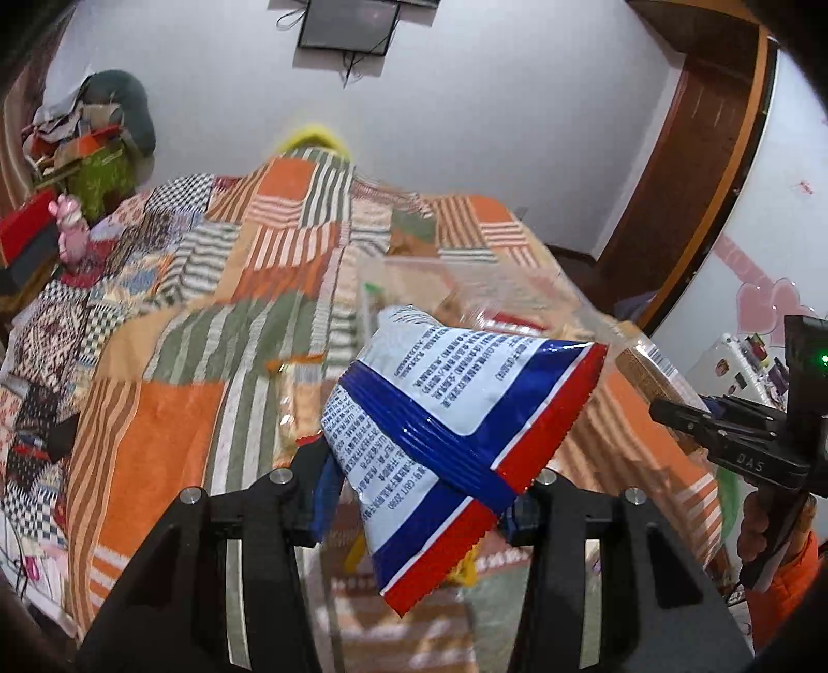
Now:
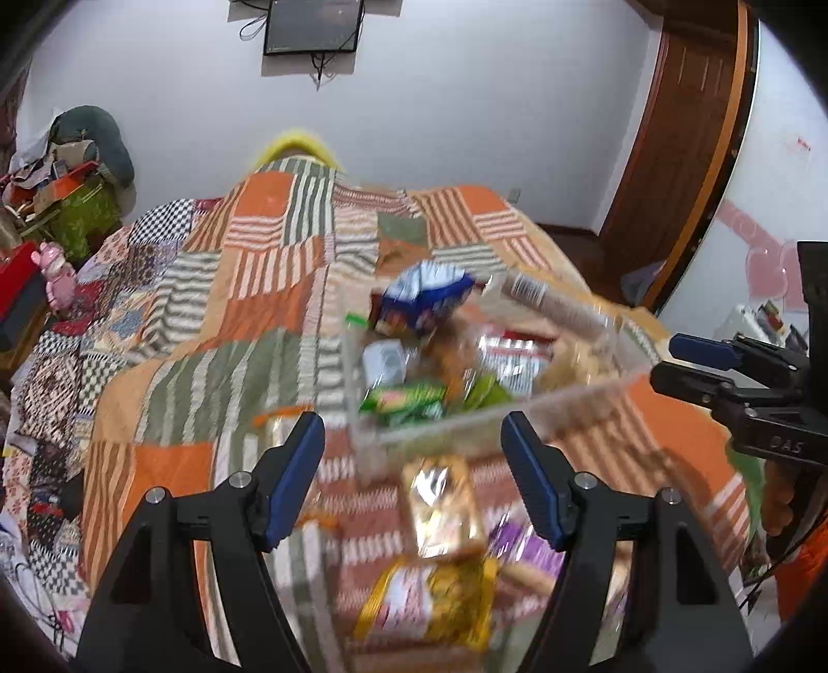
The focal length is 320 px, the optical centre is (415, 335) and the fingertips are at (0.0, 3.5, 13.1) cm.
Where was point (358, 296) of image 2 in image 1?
[370, 275]
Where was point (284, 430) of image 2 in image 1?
[296, 375]
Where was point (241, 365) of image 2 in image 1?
[261, 317]
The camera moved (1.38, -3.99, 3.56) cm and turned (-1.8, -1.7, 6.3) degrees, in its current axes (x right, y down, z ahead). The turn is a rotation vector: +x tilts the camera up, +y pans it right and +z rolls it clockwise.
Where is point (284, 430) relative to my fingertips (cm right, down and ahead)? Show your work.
Same point in image 1: (296, 375)
Lens distortion: too large to triangulate
Depth ≈ 23.2 cm
Right of the camera ≈ -10.5 cm
Down from the camera ≈ 7.6 cm
From the fingertips = (right, down, depth) - fingertips = (-10.5, 7.6, 23.2) - (0.0, 3.5, 13.1) = (-10.5, 4.1, 10.1) cm
Would the fingertips close on that exact spot? no
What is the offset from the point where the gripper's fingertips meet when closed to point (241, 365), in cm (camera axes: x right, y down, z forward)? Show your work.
Same point in image 1: (261, 317)
Lens distortion: too large to triangulate
Depth ≈ 27.5 cm
Right of the camera ≈ -16.8 cm
Down from the camera ≈ 2.9 cm
From the fingertips = (right, down, depth) - fingertips = (-16.8, 2.9, 27.5) - (0.0, 3.5, 13.1) = (-16.8, -0.6, 14.4) cm
Would the fingertips close on that exact spot? no
